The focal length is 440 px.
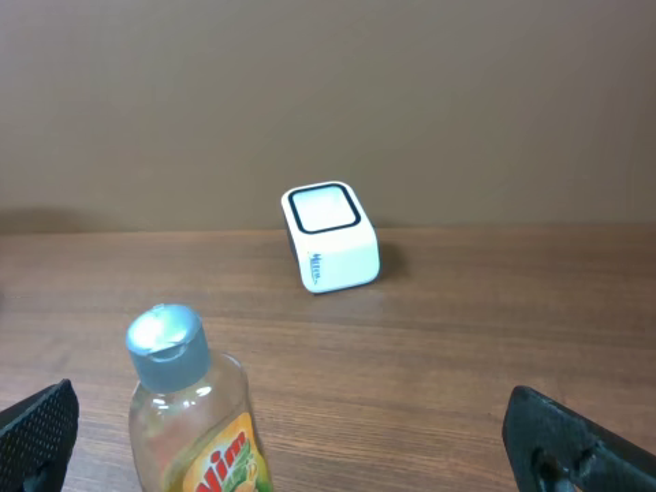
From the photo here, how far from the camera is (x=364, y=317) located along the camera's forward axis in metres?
0.452

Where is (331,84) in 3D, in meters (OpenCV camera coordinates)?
(0.004, -0.206, 0.566)

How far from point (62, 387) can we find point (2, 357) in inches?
18.54

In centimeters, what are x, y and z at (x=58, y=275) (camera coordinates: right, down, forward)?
(-39.2, 4.3, 61.0)

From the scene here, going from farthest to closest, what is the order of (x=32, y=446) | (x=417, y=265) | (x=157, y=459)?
1. (x=417, y=265)
2. (x=157, y=459)
3. (x=32, y=446)

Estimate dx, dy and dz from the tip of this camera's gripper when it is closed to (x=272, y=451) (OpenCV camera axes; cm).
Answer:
(-3.1, 11.2, 21.9)

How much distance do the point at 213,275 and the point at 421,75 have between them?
35.5 centimetres

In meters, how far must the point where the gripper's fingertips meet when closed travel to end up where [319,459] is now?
0.238

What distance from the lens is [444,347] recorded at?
399 millimetres

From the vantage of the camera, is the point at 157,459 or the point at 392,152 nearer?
the point at 157,459

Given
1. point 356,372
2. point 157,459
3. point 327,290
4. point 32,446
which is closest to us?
point 32,446

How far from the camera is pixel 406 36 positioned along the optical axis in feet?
1.721

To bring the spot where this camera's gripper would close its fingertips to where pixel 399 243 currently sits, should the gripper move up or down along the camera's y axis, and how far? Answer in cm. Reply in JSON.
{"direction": "up", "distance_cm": 3.7}

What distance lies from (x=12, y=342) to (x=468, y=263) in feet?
1.724

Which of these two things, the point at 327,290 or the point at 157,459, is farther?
the point at 327,290

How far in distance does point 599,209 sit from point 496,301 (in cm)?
23.1

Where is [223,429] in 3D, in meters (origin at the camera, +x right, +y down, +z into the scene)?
(-0.046, 0.080, 0.190)

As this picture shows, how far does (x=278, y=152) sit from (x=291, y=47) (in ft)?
0.456

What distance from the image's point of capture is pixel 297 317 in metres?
0.463

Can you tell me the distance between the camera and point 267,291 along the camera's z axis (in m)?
0.515

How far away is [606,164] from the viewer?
55.1 cm

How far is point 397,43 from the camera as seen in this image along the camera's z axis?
0.530m

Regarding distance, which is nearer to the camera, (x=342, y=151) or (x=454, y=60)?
(x=454, y=60)

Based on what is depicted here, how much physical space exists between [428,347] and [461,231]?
25.0 cm

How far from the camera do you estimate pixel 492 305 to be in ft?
1.475

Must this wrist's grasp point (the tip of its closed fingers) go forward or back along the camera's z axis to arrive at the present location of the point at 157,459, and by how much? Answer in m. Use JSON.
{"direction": "forward", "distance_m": 0.087}

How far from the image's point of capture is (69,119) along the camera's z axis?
0.660 m
